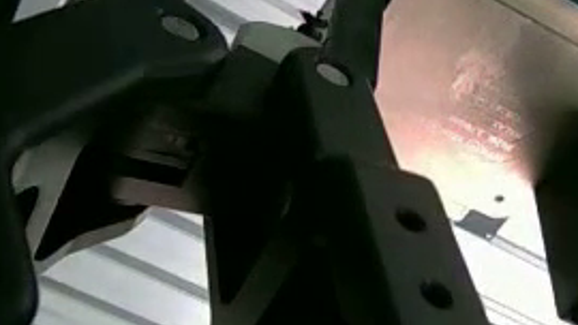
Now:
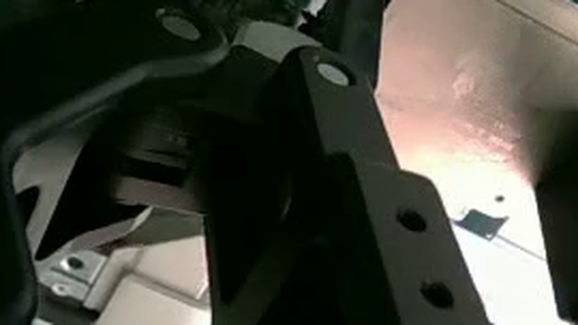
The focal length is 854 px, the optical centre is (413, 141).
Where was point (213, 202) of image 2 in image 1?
on the gripper
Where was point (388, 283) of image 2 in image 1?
on the gripper
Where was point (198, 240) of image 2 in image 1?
out of view
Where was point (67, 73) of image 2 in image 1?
on the gripper
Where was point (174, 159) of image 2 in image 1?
on the gripper
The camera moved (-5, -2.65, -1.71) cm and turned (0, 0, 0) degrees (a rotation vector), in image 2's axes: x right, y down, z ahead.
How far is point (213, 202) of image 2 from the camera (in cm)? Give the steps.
Same point in image 1: it moves with the camera, so can't triangulate
Estimated depth: about 10.7 cm
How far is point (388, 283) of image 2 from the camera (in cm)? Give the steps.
Same point in image 1: it moves with the camera, so can't triangulate
Estimated depth: about 7.6 cm
